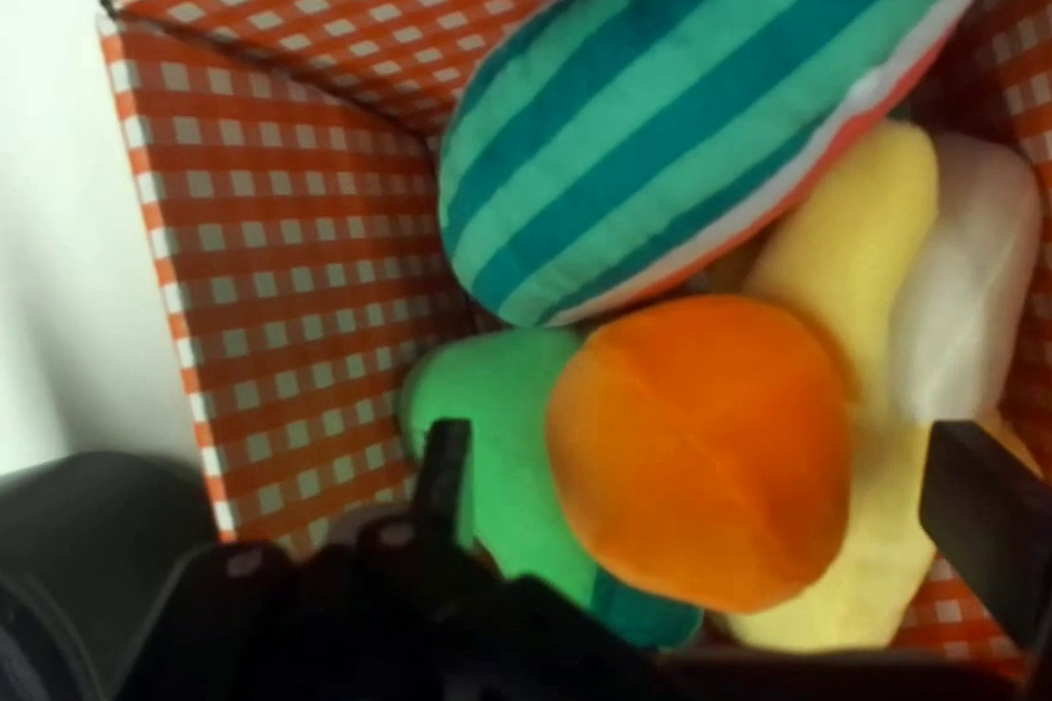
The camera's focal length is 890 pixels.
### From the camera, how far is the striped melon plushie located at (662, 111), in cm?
I'd say 12.1 cm.

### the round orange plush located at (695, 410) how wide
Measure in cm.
5.0 cm wide.

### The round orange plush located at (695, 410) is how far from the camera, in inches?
About 5.6 in.

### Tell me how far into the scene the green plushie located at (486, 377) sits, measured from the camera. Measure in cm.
19.2 cm from the camera.

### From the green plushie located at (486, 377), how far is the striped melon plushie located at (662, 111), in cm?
~8.5 cm

